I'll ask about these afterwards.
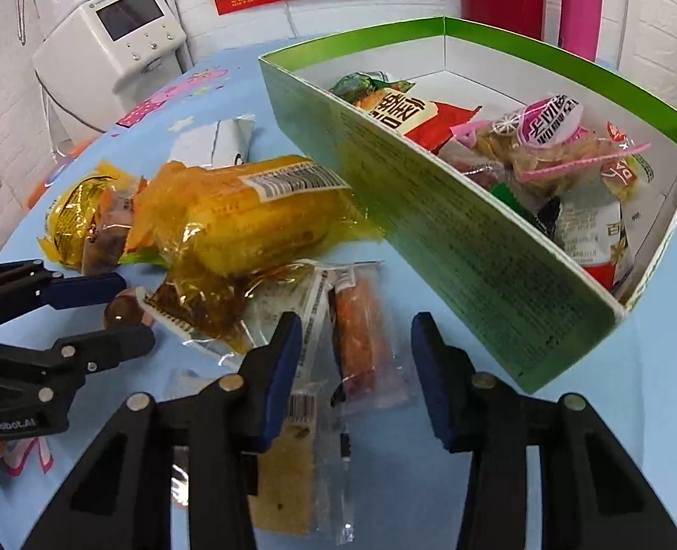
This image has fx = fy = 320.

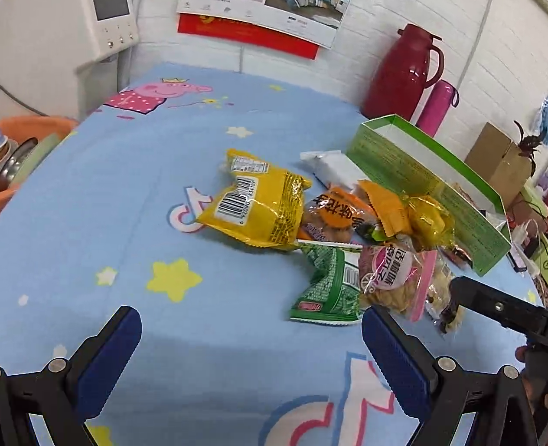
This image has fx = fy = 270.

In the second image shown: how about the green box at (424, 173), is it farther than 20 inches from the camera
No.
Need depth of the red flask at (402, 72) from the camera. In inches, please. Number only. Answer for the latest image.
20.8
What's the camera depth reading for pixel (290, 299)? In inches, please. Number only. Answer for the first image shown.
5.6
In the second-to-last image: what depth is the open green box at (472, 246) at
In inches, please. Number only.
3.8
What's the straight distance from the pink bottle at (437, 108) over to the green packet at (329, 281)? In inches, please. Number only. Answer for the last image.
25.7
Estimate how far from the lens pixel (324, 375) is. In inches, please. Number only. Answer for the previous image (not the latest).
5.0
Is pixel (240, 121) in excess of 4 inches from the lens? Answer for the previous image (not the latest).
Yes.
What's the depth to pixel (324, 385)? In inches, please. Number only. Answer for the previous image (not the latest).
4.8
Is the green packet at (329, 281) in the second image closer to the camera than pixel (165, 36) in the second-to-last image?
Yes.
